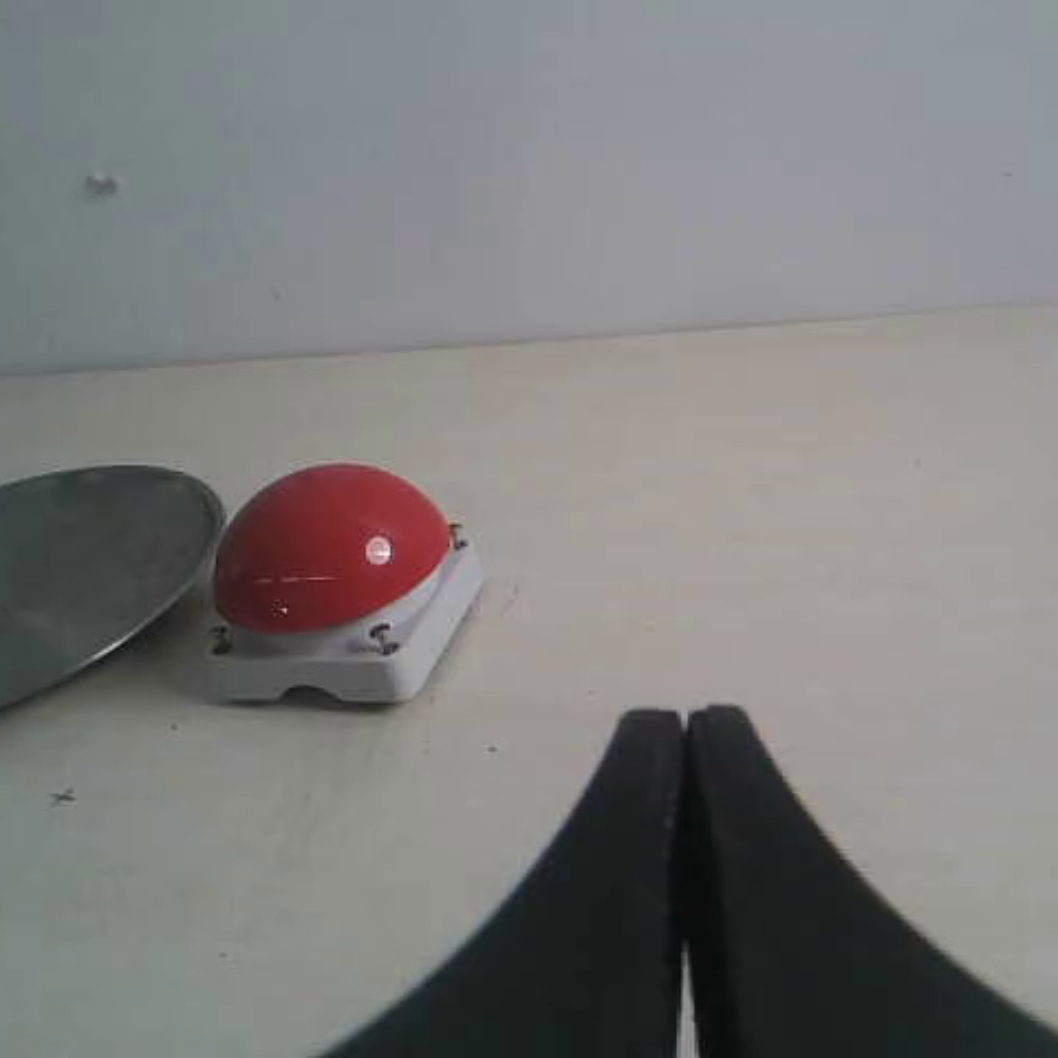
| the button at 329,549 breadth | 10.2 centimeters |
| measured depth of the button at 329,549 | 40.1 centimeters |
